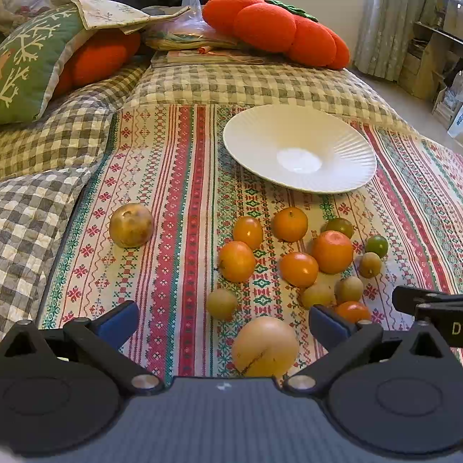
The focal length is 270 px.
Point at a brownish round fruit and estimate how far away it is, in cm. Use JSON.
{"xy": [131, 224], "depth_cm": 25.9}
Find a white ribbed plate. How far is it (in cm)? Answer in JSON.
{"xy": [339, 125], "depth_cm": 36.3}
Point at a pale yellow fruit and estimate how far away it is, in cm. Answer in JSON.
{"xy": [265, 346], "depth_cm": 18.4}
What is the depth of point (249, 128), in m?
0.363
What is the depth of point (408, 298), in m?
0.144
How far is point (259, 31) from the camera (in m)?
0.396
